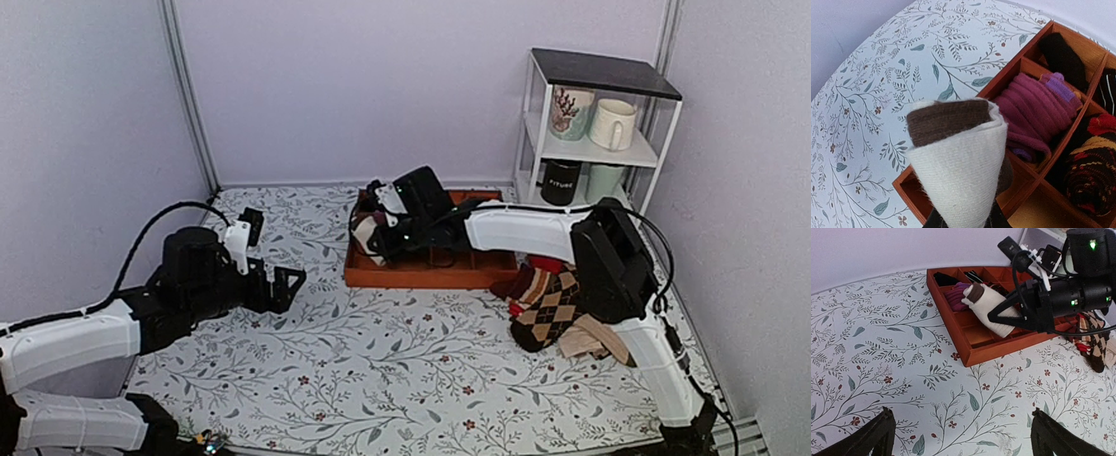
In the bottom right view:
Question: Is the tray at pixel <1001, 350> less than 0.33 m from the gripper's fingertips?
Answer: Yes.

